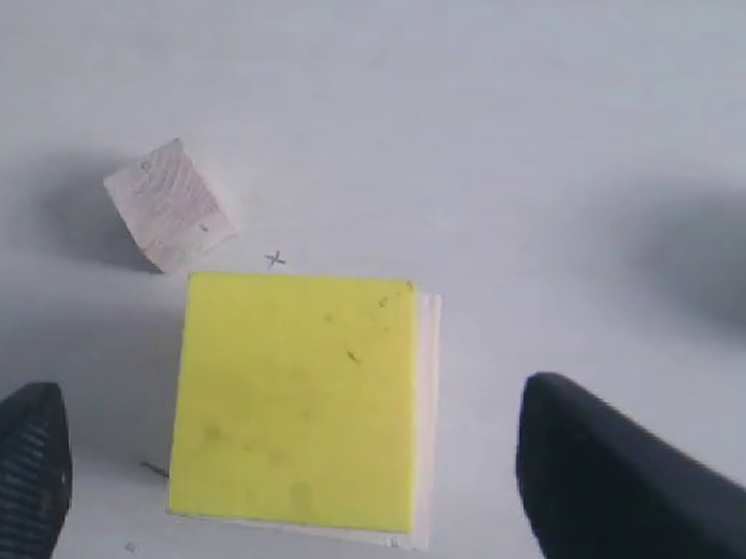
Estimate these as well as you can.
| left or right from the jaws to the medium pale bare-wood cube | Left |
| the medium pale bare-wood cube ahead of fingertips along the tool axis | 182 millimetres |
